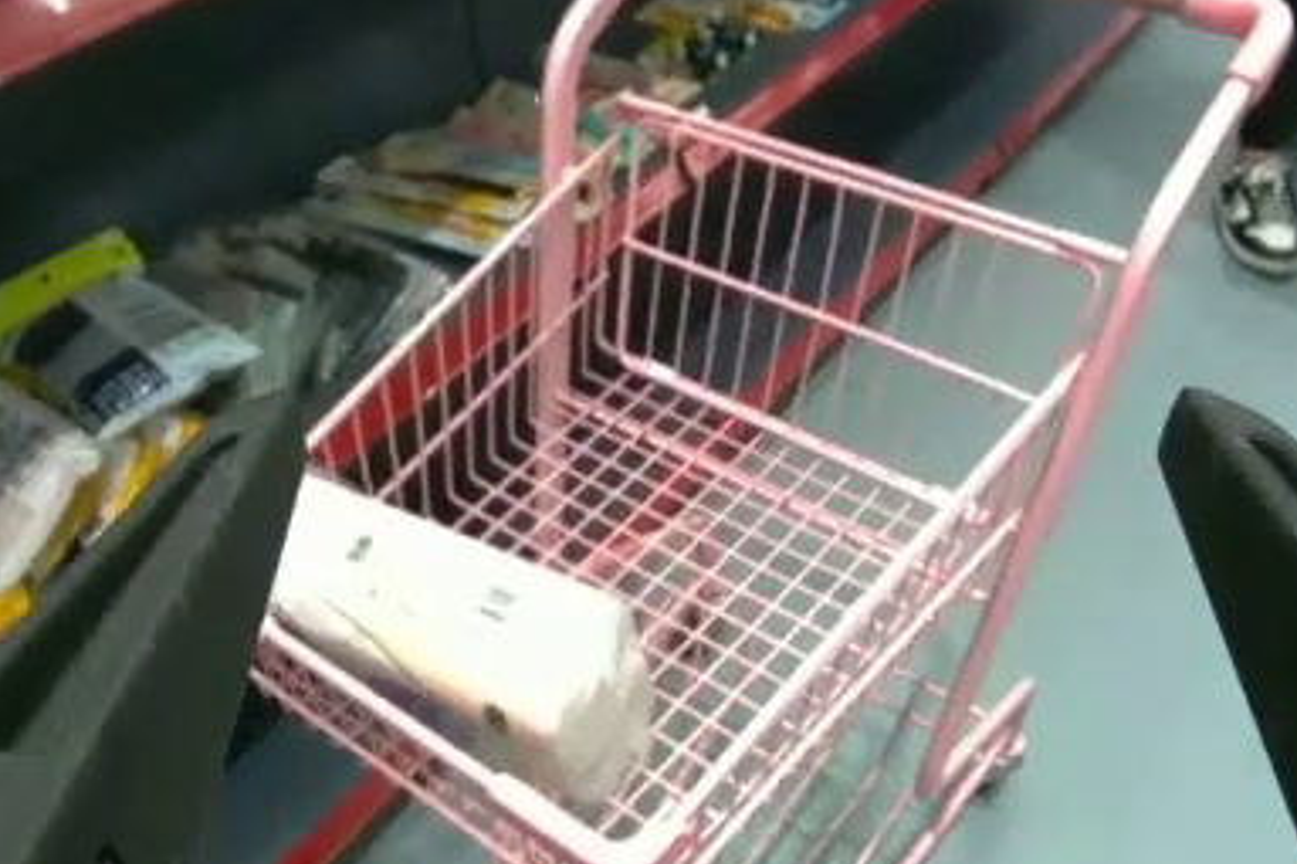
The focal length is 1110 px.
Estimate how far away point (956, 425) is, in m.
1.560
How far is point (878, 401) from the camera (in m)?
1.594
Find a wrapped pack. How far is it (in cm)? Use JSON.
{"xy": [455, 645], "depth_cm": 51.4}
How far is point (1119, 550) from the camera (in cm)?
135.3
